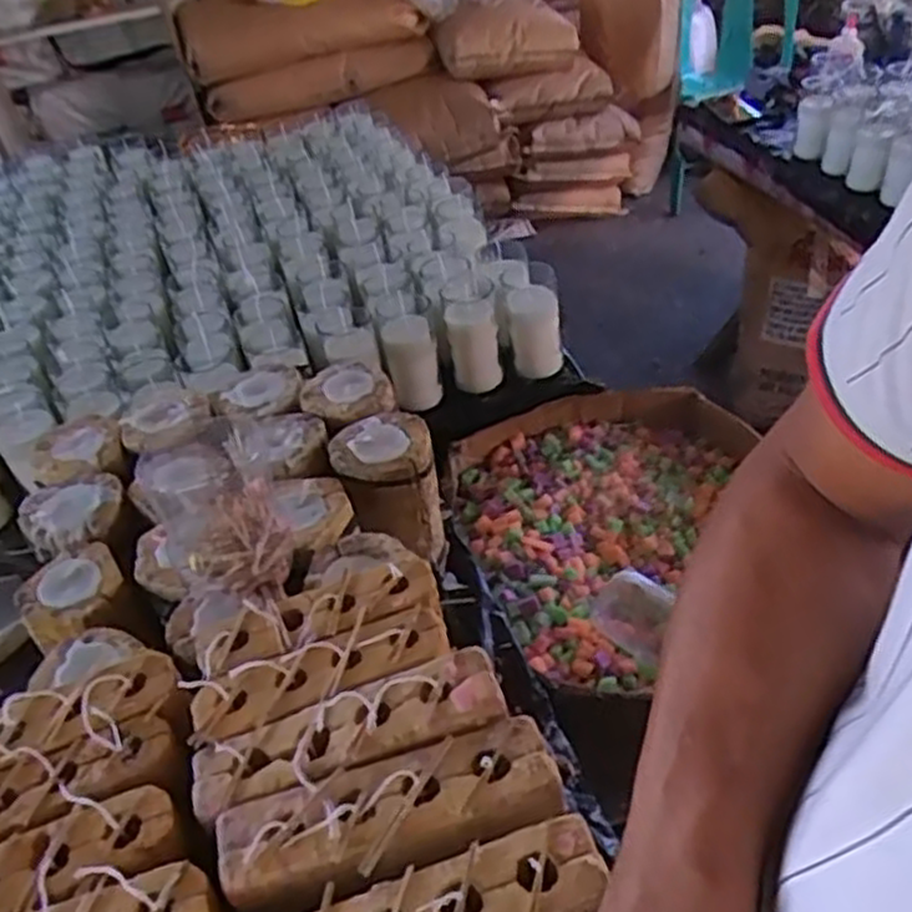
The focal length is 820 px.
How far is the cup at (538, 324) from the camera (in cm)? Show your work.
Endpoints: (529, 281), (538, 380)
Physical span ≈ 12.7 cm
Apparent span = √((538 − 529)² + (380 − 281)²) = 99 px
Distance from the camera = focal length × physical span ÷ apparent span = 820 × 12.7 ÷ 99 = 105.2 cm
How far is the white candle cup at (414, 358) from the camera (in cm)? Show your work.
Endpoints: (402, 316), (425, 411)
Physical span ≈ 12.2 cm
Apparent span = √((425 − 402)² + (411 − 316)²) = 98 px
Distance from the camera = focal length × physical span ÷ apparent span = 820 × 12.2 ÷ 98 = 102.1 cm
